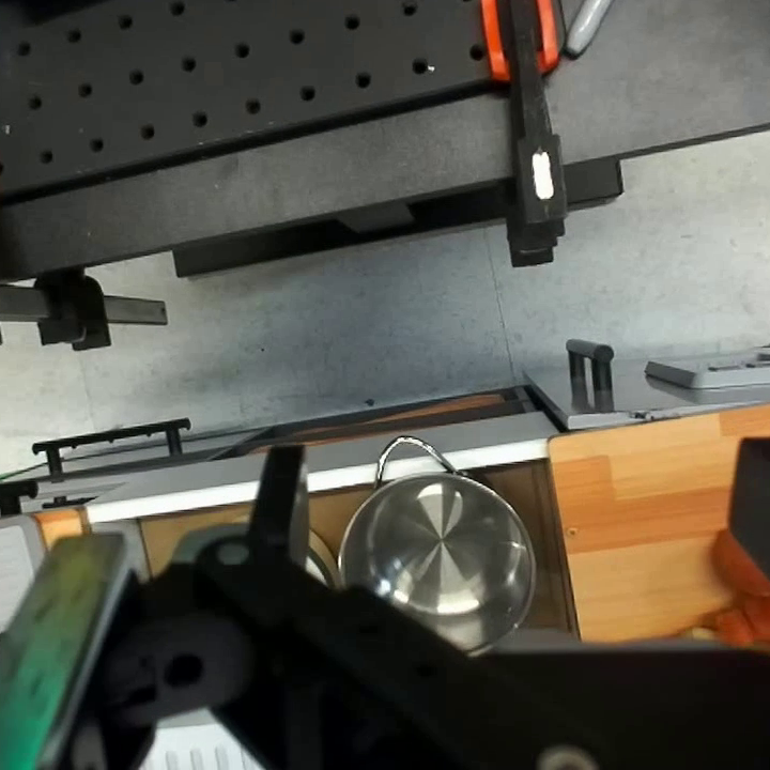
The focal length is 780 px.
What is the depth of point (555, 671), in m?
0.09
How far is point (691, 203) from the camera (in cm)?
104.7
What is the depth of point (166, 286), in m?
1.14
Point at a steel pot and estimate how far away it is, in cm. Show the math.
Location: (449, 535)
Edges: (363, 502), (532, 596)
Span in the image = sqrt((532 - 363)**2 + (596 - 502)**2) = 193 px
Physical span ~ 12.9 cm
Depth = focal length * physical span / span in the image = 780 * 12.9 / 193 = 52.1 cm
